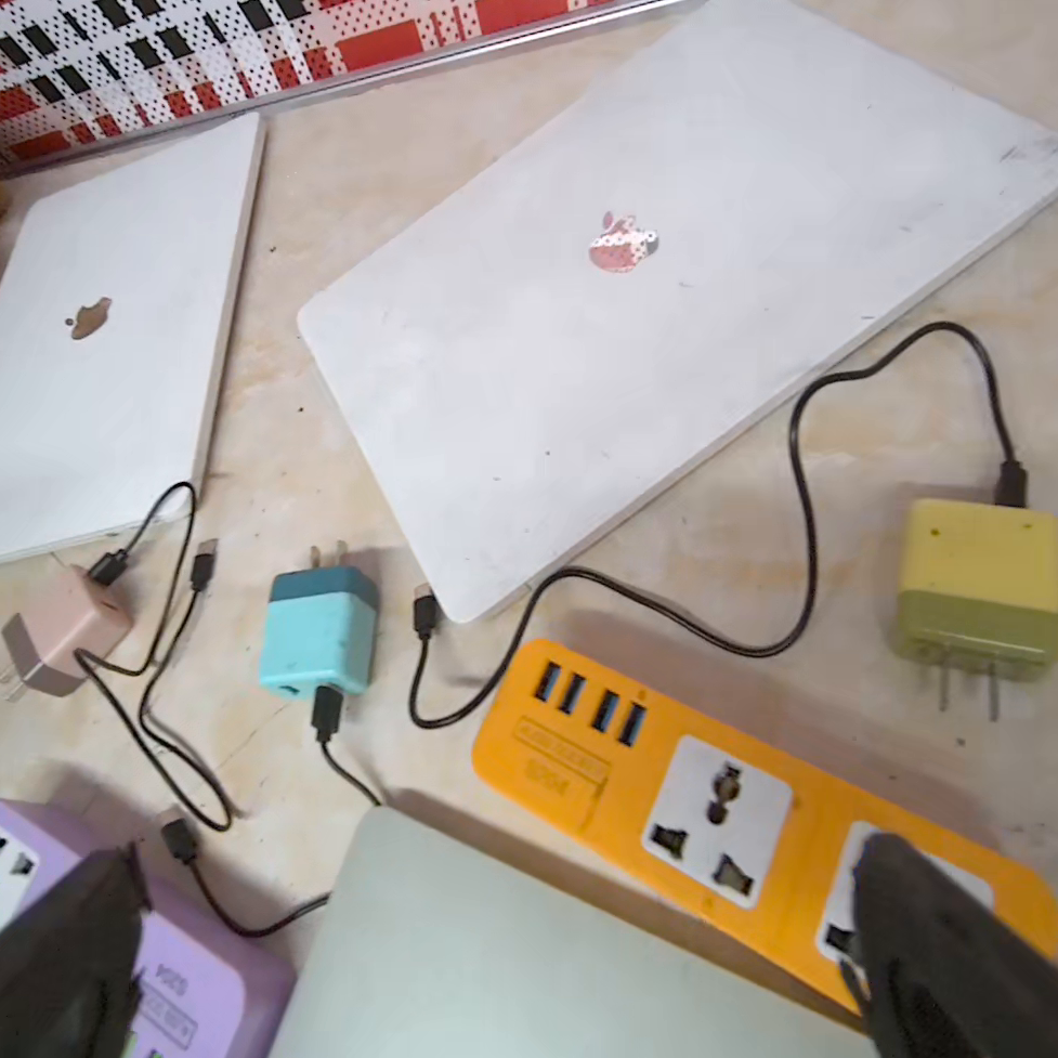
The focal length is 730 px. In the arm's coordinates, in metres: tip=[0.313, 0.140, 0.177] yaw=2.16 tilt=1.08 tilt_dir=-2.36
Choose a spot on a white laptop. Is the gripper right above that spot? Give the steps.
White laptop: at (654, 303)
Where the gripper would land: (662, 968)
Error right in the picture ≈ 0.027 m
Error up in the picture ≈ 0.238 m
Picture right, in the arm's axes = (cos(yaw), sin(yaw)) = (cos(2.16), sin(2.16)) = (-0.556, 0.831)
Picture up, in the arm's axes = (-sin(yaw), cos(yaw)) = (-0.831, -0.556)
Move = error right × picture right + error up × picture up = 0.027 × (-0.556, 0.831) + 0.238 × (-0.831, -0.556) = (-0.213, -0.110) m
Target = tip + move = (0.313, 0.140) + (-0.213, -0.110) = (0.100, 0.030) m
Length of the move = √((-0.213)² + (-0.110)²) = 0.240 m
Lined up (within 0.02 m)? 0.240 ≥ 0.02, so no
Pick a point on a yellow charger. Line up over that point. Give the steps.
Yellow charger: at (979, 588)
Where the gripper would land: (662, 968)
Error right in the picture ≈ 0.109 m
Error up in the picture ≈ 0.092 m
Picture right, in the arm's axes = (cos(yaw), sin(yaw)) = (cos(2.16), sin(2.16)) = (-0.556, 0.831)
Picture up, in the arm's axes = (-sin(yaw), cos(yaw)) = (-0.831, -0.556)
Move = error right × picture right + error up × picture up = 0.109 × (-0.556, 0.831) + 0.092 × (-0.831, -0.556) = (-0.137, 0.039) m
Target = tip + move = (0.313, 0.140) + (-0.137, 0.039) = (0.176, 0.179) m
Length of the move = √((-0.137)² + 0.039²) = 0.142 m
Already lined up (within 0.02 m)? 0.142 ≥ 0.02, so no
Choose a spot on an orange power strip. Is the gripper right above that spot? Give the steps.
Orange power strip: at (577, 741)
Where the gripper would land: (662, 968)
Error right in the picture ≈ -0.018 m
Error up in the picture ≈ 0.058 m
Picture right, in the arm's axes = (cos(yaw), sin(yaw)) = (cos(2.16), sin(2.16)) = (-0.556, 0.831)
Picture up, in the arm's axes = (-sin(yaw), cos(yaw)) = (-0.831, -0.556)
Move = error right × picture right + error up × picture up = -0.018 × (-0.556, 0.831) + 0.058 × (-0.831, -0.556) = (-0.038, -0.047) m
Target = tip + move = (0.313, 0.140) + (-0.038, -0.047) = (0.275, 0.093) m
Length of the move = √((-0.038)² + (-0.047)²) = 0.060 m
Lined up (within 0.02 m)? 0.060 ≥ 0.02, so no
